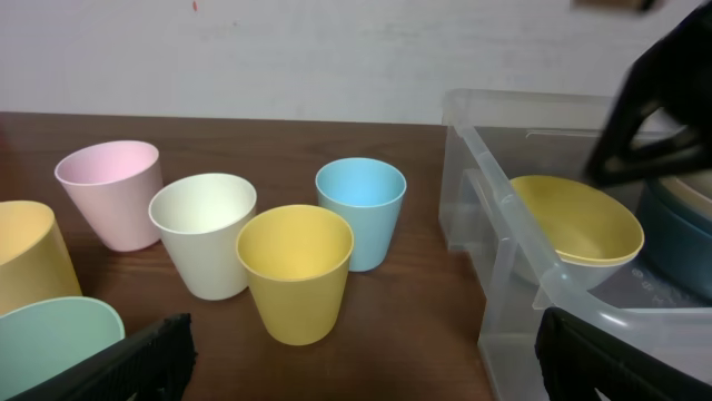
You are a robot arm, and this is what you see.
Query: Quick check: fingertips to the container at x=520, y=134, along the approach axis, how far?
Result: 28.4 centimetres
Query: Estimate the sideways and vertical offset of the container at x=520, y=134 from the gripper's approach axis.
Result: right: 16.2 centimetres, then down: 2.6 centimetres
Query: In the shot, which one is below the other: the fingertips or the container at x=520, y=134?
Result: the fingertips
